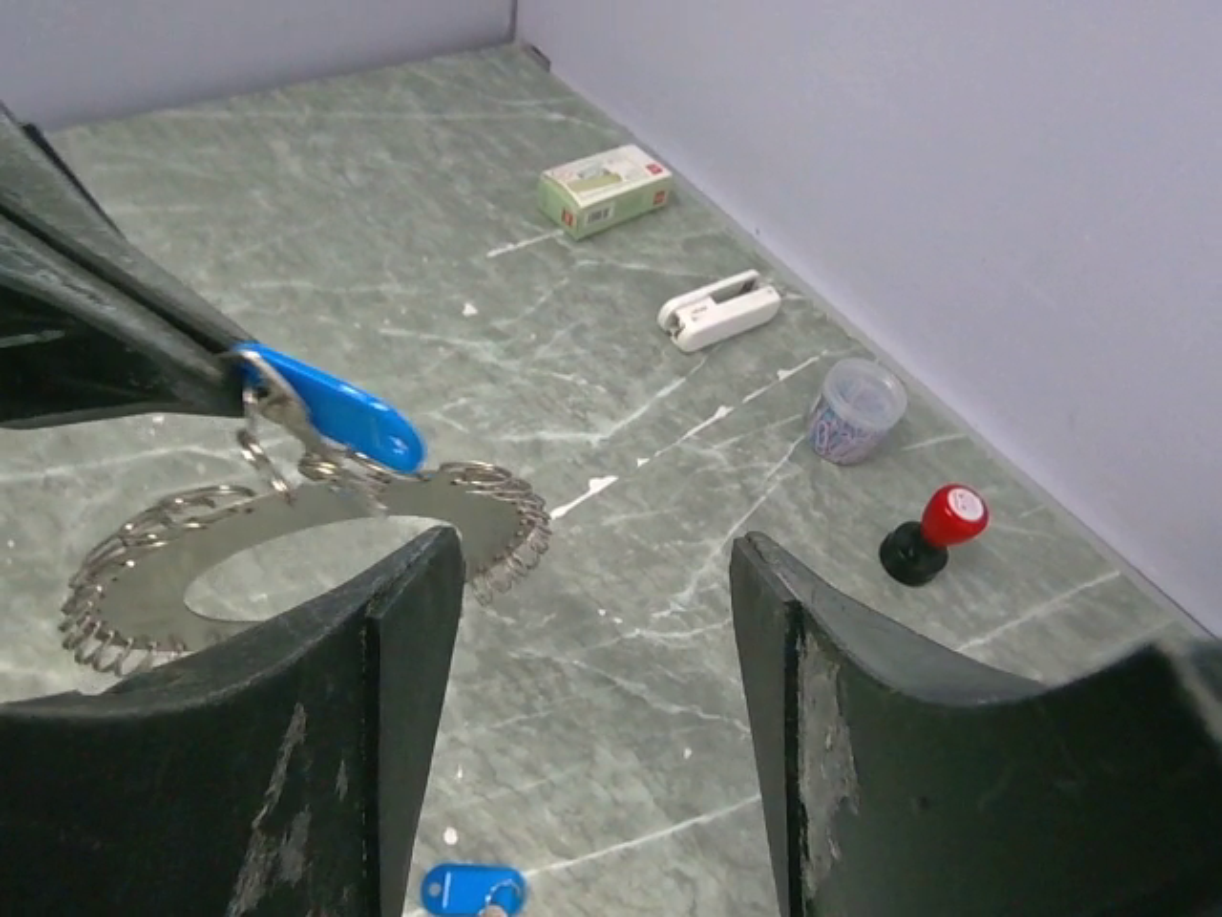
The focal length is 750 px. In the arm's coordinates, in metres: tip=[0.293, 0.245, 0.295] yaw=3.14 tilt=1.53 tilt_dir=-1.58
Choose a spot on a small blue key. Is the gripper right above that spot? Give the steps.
Small blue key: pixel (354, 419)
Where the gripper would land: (512, 827)
Offset right in the picture ≈ -0.054 m
Offset up in the picture ≈ 0.023 m
Picture right, in the arm's axes = (cos(yaw), sin(yaw)) = (cos(3.14), sin(3.14)) = (-1.000, 0.002)
Picture up, in the arm's axes = (-sin(yaw), cos(yaw)) = (-0.002, -1.000)
Move = offset right * picture right + offset up * picture up = -0.054 * (-1.000, 0.002) + 0.023 * (-0.002, -1.000) = (0.054, -0.023) m
Target = tip + move = (0.293, 0.245) + (0.054, -0.023) = (0.347, 0.222) m
Length of the move = sqrt(0.054^2 + (-0.023)^2) = 0.059 m
Lined up (within 0.02 m)? 0.059 >= 0.02, so no
